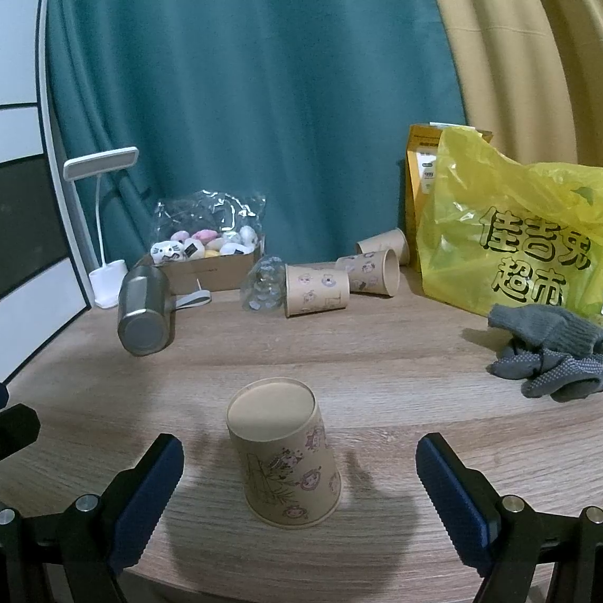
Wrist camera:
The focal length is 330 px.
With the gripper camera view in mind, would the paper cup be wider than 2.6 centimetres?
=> yes
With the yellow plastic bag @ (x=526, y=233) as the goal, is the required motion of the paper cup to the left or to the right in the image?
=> right
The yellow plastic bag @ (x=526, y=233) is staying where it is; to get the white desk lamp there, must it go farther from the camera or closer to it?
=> closer
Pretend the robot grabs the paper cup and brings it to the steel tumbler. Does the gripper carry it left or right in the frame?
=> left
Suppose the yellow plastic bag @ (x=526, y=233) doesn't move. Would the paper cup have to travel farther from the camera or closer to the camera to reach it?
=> farther
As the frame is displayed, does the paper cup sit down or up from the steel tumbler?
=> down
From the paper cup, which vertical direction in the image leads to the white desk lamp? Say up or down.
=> up
